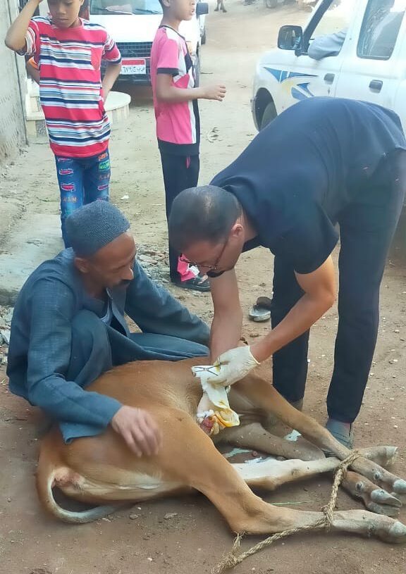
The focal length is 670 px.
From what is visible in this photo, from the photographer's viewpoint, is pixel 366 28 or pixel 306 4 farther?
pixel 306 4

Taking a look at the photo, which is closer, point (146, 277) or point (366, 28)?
point (146, 277)

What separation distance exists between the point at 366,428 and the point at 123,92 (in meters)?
11.1

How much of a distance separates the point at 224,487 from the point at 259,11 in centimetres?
2639

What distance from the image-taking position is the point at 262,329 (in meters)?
4.72

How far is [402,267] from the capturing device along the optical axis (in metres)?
5.75

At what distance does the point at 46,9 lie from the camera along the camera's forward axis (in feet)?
41.2

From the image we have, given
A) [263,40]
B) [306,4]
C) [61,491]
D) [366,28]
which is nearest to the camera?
[61,491]

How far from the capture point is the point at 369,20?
5867 millimetres

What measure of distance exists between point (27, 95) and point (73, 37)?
5.75 m

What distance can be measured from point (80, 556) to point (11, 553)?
0.27m

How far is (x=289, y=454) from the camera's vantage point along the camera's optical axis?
128 inches

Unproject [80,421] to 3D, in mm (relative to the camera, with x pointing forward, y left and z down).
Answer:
(2781, 507, 558)

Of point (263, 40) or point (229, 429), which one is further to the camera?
point (263, 40)

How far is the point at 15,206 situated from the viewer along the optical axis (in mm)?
6984

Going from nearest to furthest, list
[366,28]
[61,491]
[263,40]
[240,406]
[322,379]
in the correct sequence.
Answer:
[61,491], [240,406], [322,379], [366,28], [263,40]

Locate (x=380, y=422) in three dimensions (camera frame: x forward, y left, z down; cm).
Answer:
(358, -95, 72)

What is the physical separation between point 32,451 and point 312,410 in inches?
59.4

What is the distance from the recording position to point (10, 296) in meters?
4.76

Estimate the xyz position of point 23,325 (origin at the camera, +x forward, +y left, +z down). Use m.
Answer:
(3.11, 0.83, 0.18)

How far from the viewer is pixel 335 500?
9.48 ft

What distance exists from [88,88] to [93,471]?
304cm

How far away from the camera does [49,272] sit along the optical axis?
3014 mm
